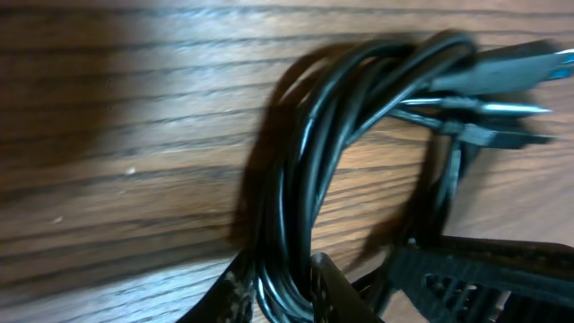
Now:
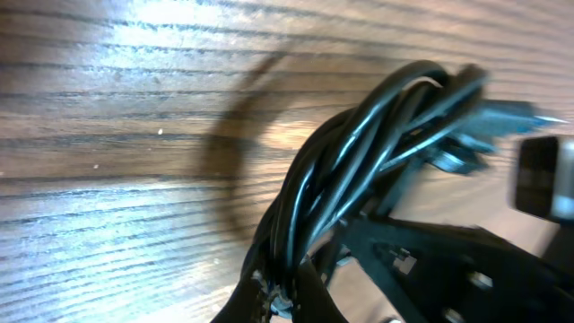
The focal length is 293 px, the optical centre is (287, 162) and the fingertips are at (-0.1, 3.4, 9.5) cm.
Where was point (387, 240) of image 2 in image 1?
[448, 274]
